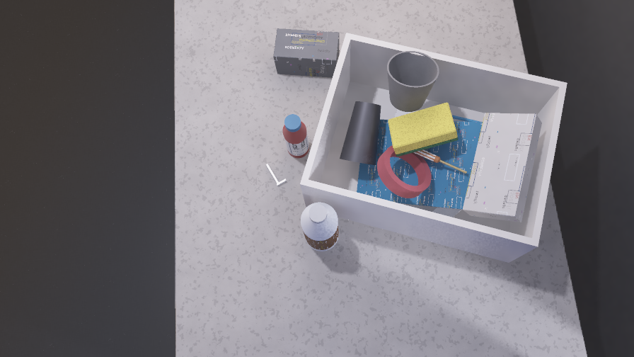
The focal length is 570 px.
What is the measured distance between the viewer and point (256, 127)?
1183mm

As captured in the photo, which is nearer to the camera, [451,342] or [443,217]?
[443,217]

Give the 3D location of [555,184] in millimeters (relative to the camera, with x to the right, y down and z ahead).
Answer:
(604, 15, 1440)

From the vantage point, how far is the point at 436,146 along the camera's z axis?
1.055 m

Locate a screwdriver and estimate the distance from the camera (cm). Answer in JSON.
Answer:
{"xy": [436, 159], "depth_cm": 102.1}

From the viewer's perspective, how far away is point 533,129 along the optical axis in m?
0.956

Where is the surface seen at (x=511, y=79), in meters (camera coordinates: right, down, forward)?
(0.348, -0.176, 1.017)

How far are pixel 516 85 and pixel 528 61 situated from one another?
22.96 inches

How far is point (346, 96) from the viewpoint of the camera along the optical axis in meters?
1.191

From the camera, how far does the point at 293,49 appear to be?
1147 mm

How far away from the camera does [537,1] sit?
57.30 inches

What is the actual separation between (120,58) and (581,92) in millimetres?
1699

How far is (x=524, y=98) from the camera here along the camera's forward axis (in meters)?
1.067

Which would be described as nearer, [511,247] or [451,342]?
[511,247]

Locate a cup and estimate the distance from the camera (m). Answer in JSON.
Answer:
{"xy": [410, 75], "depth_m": 1.061}

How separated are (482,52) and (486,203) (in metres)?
0.405

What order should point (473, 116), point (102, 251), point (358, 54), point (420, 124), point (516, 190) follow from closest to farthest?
point (516, 190) → point (420, 124) → point (358, 54) → point (473, 116) → point (102, 251)

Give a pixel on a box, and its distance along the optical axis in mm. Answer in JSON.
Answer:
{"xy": [502, 166], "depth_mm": 964}

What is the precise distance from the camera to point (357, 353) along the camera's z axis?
1043mm

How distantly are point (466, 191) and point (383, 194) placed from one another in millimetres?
170
